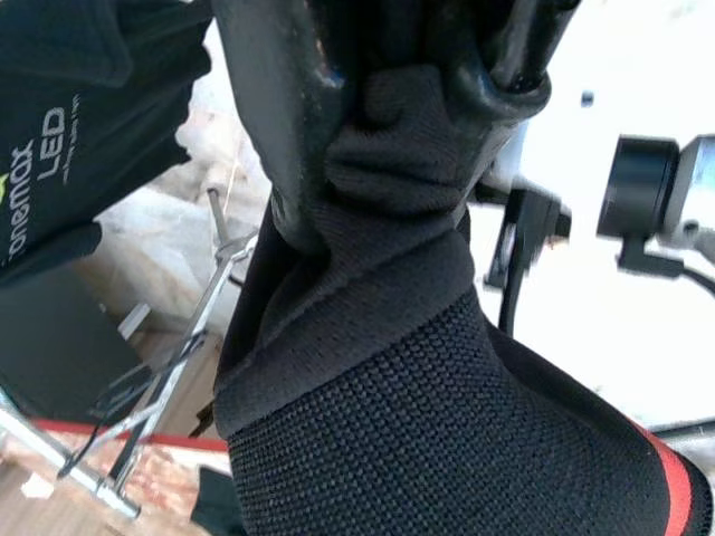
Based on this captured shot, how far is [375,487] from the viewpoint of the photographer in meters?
0.06

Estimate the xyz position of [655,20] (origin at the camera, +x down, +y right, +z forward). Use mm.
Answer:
(-435, 507, 759)

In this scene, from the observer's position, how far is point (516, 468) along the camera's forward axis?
0.221 ft

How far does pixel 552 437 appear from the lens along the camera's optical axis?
0.234 ft

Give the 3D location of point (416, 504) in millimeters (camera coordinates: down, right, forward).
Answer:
(32, 8, 63)

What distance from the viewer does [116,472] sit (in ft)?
2.20

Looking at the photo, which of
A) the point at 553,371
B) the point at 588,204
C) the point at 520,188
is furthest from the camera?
the point at 588,204

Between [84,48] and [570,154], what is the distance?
1.561 ft

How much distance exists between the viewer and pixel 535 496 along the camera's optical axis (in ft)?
0.22

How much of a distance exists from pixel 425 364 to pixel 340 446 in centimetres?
1.7

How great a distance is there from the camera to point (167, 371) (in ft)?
2.07

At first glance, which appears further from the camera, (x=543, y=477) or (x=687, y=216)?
(x=687, y=216)

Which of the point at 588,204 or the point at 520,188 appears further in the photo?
the point at 588,204

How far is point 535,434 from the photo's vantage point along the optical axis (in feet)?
0.23

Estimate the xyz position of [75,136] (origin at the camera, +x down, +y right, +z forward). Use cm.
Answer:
(-18.6, -38.0, 59.7)

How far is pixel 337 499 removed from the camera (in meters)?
0.06

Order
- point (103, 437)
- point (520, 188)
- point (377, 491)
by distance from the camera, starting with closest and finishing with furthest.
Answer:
point (377, 491)
point (520, 188)
point (103, 437)

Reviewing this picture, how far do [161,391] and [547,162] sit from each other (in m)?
0.72

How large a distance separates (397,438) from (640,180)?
0.22 meters

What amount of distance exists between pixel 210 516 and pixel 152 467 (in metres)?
0.13

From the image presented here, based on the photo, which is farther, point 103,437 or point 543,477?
point 103,437

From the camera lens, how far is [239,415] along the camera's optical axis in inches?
2.81
